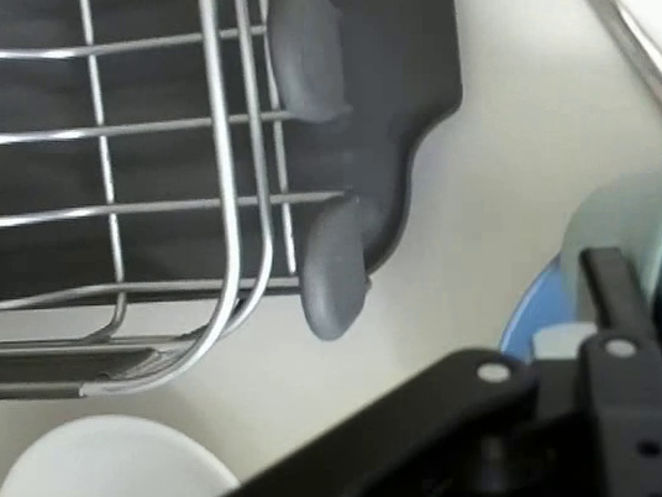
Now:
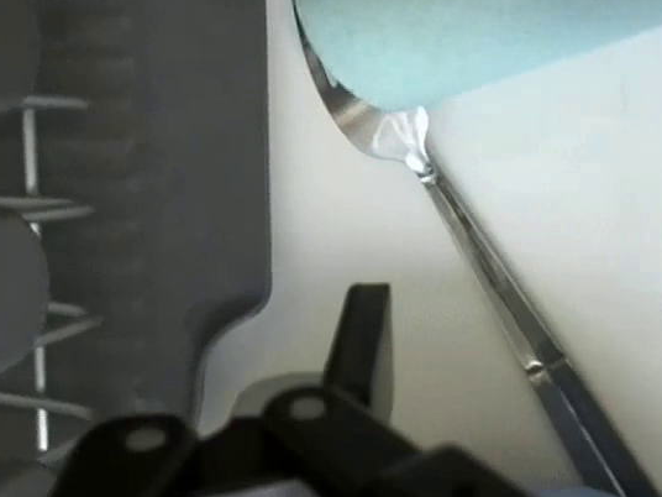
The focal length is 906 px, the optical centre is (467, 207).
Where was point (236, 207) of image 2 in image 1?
[425, 29]
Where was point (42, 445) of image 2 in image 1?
[288, 241]
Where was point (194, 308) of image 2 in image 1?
[396, 119]
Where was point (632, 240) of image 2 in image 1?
out of view
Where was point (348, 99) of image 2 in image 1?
out of view
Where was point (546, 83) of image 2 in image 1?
out of view
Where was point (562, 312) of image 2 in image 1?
out of view
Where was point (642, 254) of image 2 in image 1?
out of view
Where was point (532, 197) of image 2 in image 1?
out of view
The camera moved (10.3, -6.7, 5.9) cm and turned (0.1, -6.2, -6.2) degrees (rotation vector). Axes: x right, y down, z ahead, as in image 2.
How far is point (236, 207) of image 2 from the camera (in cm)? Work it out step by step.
Match in image 1: (425, 29)
Lens distortion: small
With the camera's turn undone = (425, 29) rotated by (-0.1, 6.2, 6.2) degrees = (542, 32)
Parallax in x = 542 - 236 = 306 px
Pixels from centre = 542 - 467 = 75 px
Depth = (focal length · move right - pixels from centre · move ahead) / parallax = (906 · 10.3 - 75 · 5.9) / 306 = (9331.8 - 442.5) / 306 = 8889.3 / 306 = 29.0 cm
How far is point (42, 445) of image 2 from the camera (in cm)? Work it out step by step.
Match in image 1: (288, 241)
Lens distortion: small
With the camera's turn undone = (288, 241) rotated by (-0.1, 6.2, 6.2) degrees = (385, 228)
Parallax in x = 385 - 42 = 343 px
Pixels from centre = 385 - 467 = -82 px
Depth = (focal length · move right - pixels from centre · move ahead) / parallax = (906 · 10.3 - (-82) · 5.9) / 343 = (9331.8 - (-483.8)) / 343 = 9815.6 / 343 = 28.6 cm
